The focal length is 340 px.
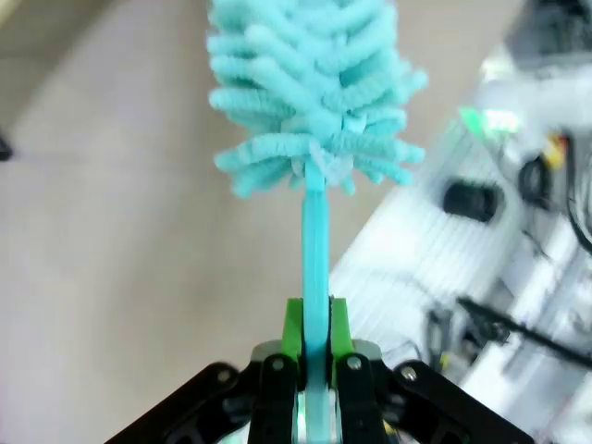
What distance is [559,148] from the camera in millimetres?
622

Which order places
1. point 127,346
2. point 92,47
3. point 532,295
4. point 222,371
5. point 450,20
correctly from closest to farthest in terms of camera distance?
1. point 222,371
2. point 92,47
3. point 127,346
4. point 450,20
5. point 532,295

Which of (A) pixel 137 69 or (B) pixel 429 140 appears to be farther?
(B) pixel 429 140

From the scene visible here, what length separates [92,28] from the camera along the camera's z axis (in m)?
0.252

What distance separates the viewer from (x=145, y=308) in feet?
1.095

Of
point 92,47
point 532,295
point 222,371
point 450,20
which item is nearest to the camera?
point 222,371

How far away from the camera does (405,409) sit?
88 millimetres

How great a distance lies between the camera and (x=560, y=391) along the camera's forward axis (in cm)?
61.0

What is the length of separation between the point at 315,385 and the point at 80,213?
29.3 cm

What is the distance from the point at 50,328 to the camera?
0.296 metres

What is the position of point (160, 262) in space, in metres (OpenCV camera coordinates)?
(-0.142, 0.037, 0.330)

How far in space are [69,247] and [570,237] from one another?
1.031 metres

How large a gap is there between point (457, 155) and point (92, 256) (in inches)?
25.32

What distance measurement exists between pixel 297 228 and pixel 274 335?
135 millimetres

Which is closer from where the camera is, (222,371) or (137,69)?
(222,371)

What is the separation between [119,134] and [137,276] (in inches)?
5.76

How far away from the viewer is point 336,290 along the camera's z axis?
579 mm

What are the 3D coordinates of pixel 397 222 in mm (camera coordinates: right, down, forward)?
(184, -8, 594)

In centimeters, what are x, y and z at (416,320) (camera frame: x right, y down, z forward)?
(25.5, 19.8, 66.2)

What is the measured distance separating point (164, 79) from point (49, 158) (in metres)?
0.142

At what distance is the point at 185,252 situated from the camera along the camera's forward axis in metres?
0.337

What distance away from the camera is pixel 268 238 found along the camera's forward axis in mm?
365

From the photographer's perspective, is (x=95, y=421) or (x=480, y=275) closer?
(x=95, y=421)
